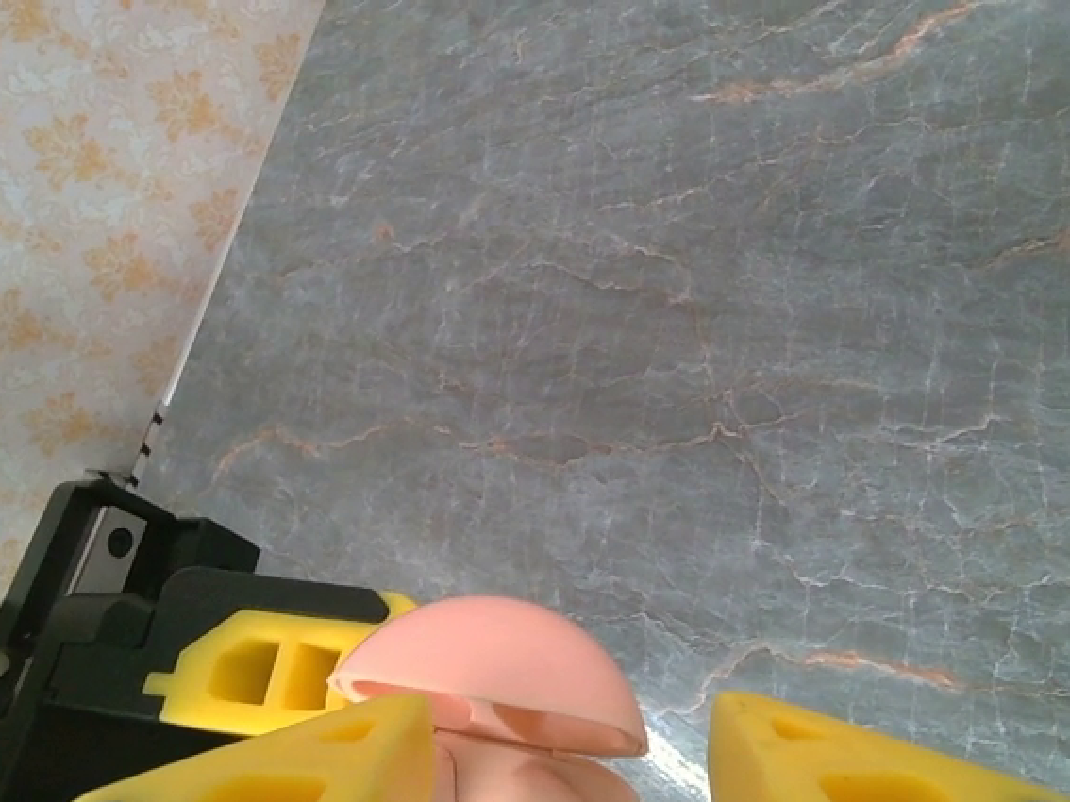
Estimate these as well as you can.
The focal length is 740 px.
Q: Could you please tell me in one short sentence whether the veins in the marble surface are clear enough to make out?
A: Yes, the veins are clear enough to make out, although the image is slightly soft.
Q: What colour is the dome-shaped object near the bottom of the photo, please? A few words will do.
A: Pale salmon pink
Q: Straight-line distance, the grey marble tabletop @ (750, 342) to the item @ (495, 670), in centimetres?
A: 26 cm
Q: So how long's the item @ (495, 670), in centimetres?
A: 4 cm
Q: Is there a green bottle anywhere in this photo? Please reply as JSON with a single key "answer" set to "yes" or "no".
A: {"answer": "no"}
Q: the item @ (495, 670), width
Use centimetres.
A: 2 cm
